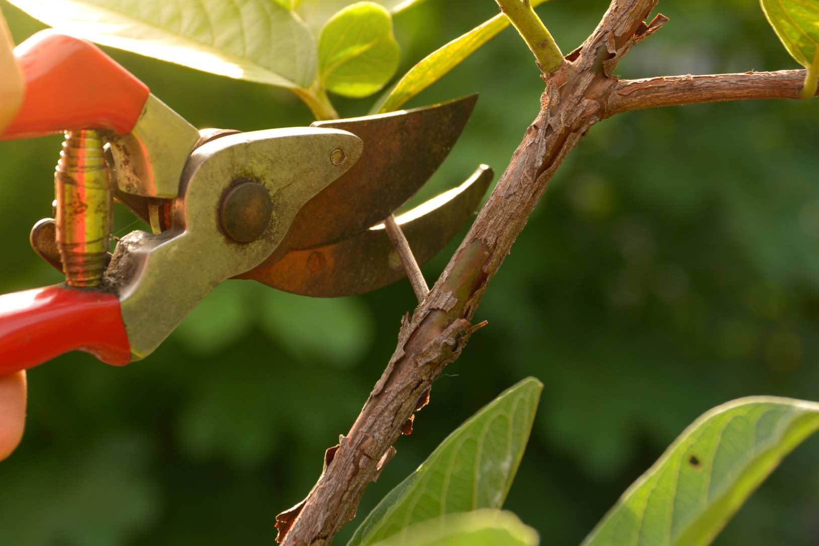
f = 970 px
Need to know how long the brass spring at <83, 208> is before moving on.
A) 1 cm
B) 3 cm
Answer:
B
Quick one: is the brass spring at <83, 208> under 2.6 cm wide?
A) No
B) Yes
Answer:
B
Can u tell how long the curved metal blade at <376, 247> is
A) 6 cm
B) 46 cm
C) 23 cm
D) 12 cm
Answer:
A
